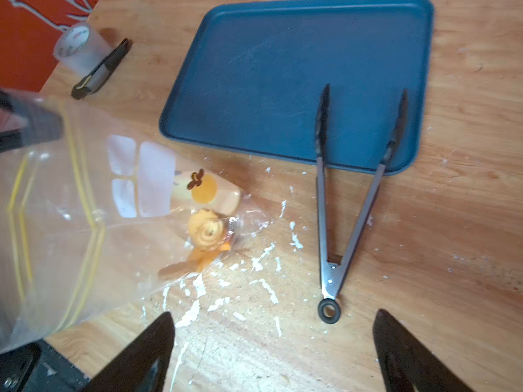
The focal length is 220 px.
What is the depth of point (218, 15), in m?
0.433
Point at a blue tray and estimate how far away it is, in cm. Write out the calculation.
Location: (267, 52)
Edges: (184, 60), (425, 89)
Apparent span = √((425 - 184)² + (89 - 60)²) = 243 px
True span ≈ 39.1 cm
Distance = focal length × true span / apparent span = 220 × 39.1 / 243 = 35.4 cm
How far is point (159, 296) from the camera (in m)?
0.290
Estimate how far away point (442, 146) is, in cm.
26.8
